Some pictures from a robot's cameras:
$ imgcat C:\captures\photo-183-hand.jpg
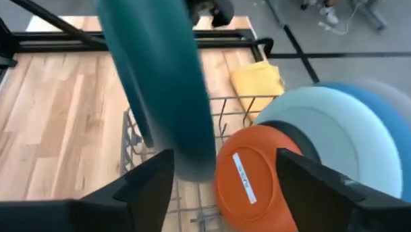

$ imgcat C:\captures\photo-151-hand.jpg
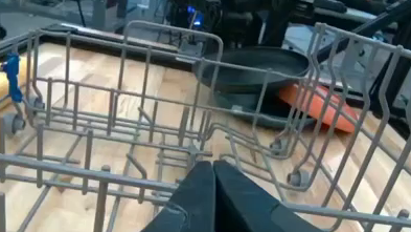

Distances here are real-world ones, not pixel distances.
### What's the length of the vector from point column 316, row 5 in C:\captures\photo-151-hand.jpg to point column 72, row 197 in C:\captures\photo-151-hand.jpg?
The 3D distance between point column 316, row 5 in C:\captures\photo-151-hand.jpg and point column 72, row 197 in C:\captures\photo-151-hand.jpg comes to 47.9 cm.

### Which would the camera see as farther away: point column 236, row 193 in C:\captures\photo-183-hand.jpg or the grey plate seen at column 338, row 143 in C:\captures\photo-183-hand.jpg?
Of point column 236, row 193 in C:\captures\photo-183-hand.jpg and the grey plate seen at column 338, row 143 in C:\captures\photo-183-hand.jpg, the one farther from the camera is point column 236, row 193 in C:\captures\photo-183-hand.jpg.

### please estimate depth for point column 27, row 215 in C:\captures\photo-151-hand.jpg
The camera sees point column 27, row 215 in C:\captures\photo-151-hand.jpg at a depth of 25.9 cm.

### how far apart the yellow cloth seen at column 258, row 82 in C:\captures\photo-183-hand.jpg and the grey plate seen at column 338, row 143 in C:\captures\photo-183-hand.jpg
Going straight from the yellow cloth seen at column 258, row 82 in C:\captures\photo-183-hand.jpg to the grey plate seen at column 338, row 143 in C:\captures\photo-183-hand.jpg covers 34.9 cm.

